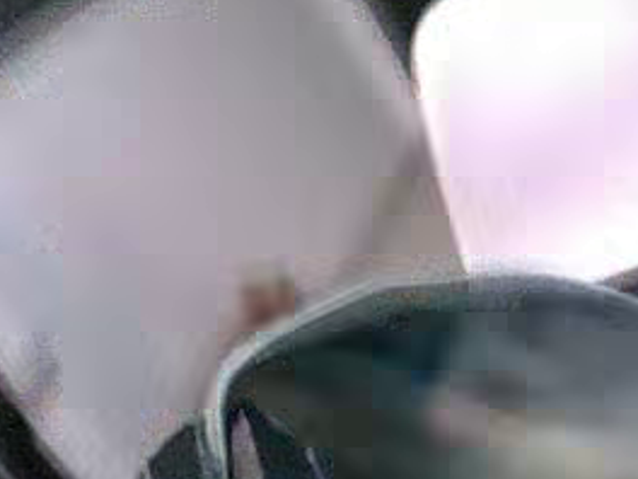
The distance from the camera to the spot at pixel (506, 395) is 5.3 inches.
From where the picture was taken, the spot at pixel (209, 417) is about 3.8 inches away.
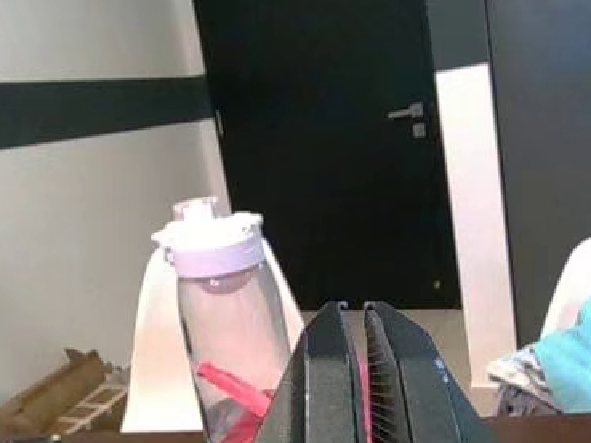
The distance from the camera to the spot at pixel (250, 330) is 17.4 inches.
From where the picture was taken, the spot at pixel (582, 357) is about 30.9 inches away.
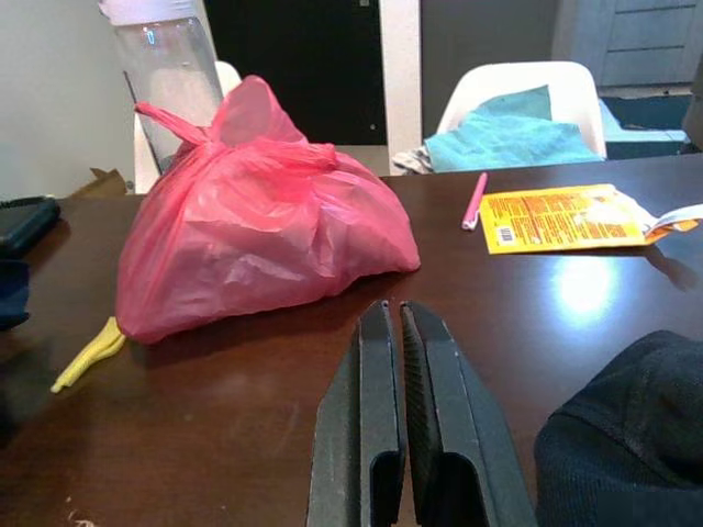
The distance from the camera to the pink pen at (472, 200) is 17.1 inches.
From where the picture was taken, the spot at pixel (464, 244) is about 14.8 inches away.
